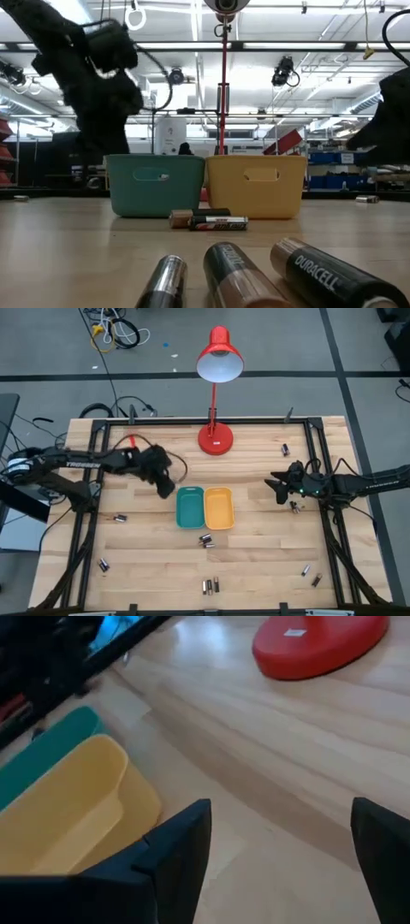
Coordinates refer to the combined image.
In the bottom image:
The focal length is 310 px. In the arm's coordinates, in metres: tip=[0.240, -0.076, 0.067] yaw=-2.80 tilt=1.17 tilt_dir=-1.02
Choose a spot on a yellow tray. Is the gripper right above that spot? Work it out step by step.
Yellow tray: pixel (51, 822)
Where the gripper would land: (337, 889)
Error right in the picture ~ -0.239 m
Error up in the picture ~ 0.085 m
Picture right, in the arm's axes = (cos(yaw), sin(yaw)) = (cos(-2.80), sin(-2.80)) = (-0.942, -0.335)
Picture up, in the arm's axes = (-sin(yaw), cos(yaw)) = (0.335, -0.942)
Move = error right * picture right + error up * picture up = -0.239 * (-0.942, -0.335) + 0.085 * (0.335, -0.942) = (0.254, 0.000) m
New position = tip + move = (0.240, -0.076) + (0.254, 0.000) = (0.494, -0.076) m
Distance to move = sqrt(0.254**2 + 0.000**2) = 0.254 m
Lined up (within 0.02 m)? 0.254 >= 0.02, so no
